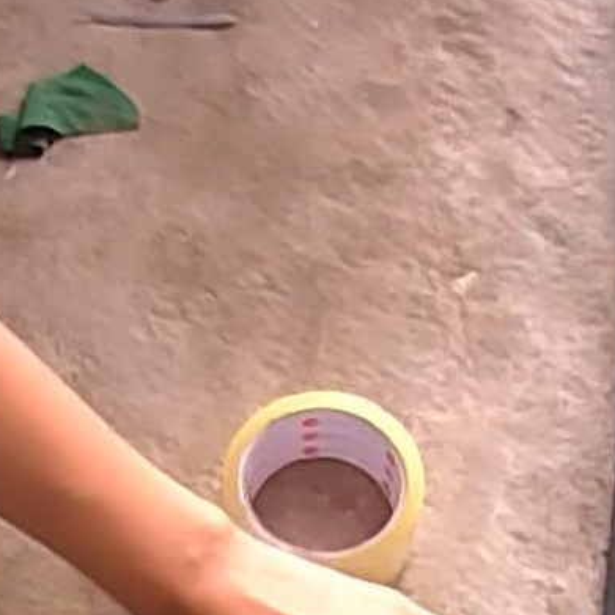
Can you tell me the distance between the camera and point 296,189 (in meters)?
0.724

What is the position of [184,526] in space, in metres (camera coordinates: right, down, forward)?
(-0.041, 0.073, 0.386)

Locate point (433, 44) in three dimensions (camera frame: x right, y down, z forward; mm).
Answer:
(84, -177, 802)

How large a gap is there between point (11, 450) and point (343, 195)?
1.323 ft

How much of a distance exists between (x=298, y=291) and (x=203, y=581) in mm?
309

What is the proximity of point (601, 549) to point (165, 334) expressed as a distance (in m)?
0.261

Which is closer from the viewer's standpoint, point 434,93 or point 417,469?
point 417,469

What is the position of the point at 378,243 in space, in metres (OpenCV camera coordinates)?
(0.042, -0.038, 0.701)

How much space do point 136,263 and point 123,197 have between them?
5.5 centimetres

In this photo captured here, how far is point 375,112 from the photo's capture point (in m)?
0.760

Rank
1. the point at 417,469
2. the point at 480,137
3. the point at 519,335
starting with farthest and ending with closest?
the point at 480,137
the point at 519,335
the point at 417,469

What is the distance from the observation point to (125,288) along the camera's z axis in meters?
0.682

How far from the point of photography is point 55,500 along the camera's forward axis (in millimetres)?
367

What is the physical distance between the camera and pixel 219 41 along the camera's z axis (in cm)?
79.3

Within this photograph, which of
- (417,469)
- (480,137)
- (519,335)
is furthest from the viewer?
(480,137)

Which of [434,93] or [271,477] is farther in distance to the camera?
[434,93]

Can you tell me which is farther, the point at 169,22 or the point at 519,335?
the point at 169,22

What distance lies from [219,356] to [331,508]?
0.113m

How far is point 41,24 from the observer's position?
81.7 cm

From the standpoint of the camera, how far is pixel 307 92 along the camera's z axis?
76.9cm

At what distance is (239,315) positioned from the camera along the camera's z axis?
2.194 ft

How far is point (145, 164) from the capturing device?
0.736 metres

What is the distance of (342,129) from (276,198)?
0.230 feet
